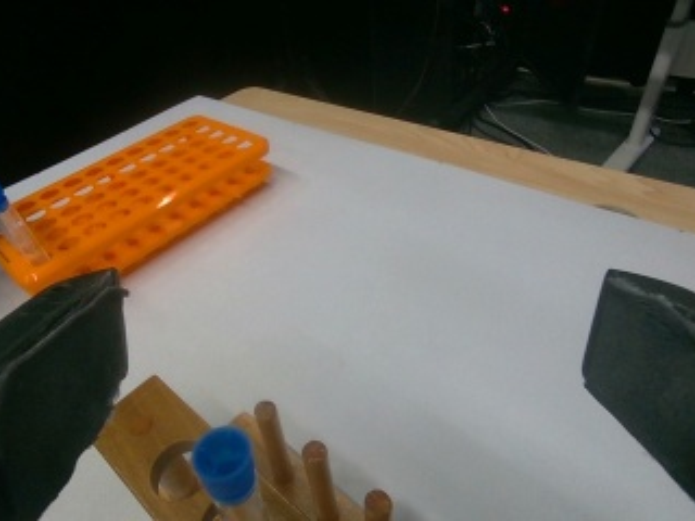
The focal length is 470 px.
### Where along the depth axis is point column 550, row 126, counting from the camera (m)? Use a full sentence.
The distance between the lens and point column 550, row 126 is 1.82 metres.

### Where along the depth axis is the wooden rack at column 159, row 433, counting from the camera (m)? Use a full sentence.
The distance between the lens and the wooden rack at column 159, row 433 is 0.18 metres.

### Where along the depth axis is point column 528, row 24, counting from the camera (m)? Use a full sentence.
The distance between the lens and point column 528, row 24 is 1.93 metres.

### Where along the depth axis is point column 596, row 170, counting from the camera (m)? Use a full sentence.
The distance between the lens and point column 596, row 170 is 0.48 metres.

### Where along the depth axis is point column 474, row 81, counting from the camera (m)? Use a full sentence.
The distance between the lens and point column 474, row 81 is 1.85 metres.

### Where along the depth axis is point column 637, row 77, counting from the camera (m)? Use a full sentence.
The distance between the lens and point column 637, row 77 is 1.92 metres.

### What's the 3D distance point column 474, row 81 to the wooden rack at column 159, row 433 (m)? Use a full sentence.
The distance separating point column 474, row 81 and the wooden rack at column 159, row 433 is roughly 1.91 metres.

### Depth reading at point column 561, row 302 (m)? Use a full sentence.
The distance from the camera to point column 561, row 302 is 0.33 metres.

